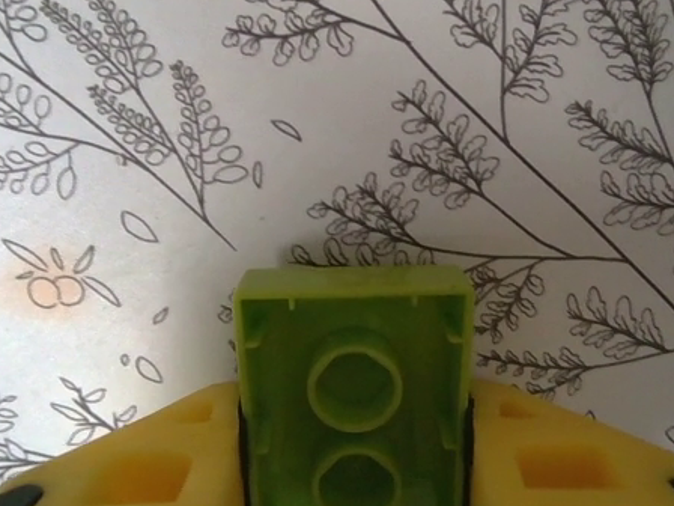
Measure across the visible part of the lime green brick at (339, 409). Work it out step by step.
Physical span ~ 3.1 cm
Edge pixels: (244, 409), (464, 409)
Apparent span = 464 - 244 = 220 px
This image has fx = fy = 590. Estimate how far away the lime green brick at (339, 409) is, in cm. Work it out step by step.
Depth = focal length * physical span / apparent span = 590 * 3.1 / 220 = 8.3 cm
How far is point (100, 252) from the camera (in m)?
0.09
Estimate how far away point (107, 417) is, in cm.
9.6
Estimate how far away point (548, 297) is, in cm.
9.2
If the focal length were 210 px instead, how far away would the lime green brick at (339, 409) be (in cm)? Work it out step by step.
Depth = focal length * physical span / apparent span = 210 * 3.1 / 220 = 3.0 cm
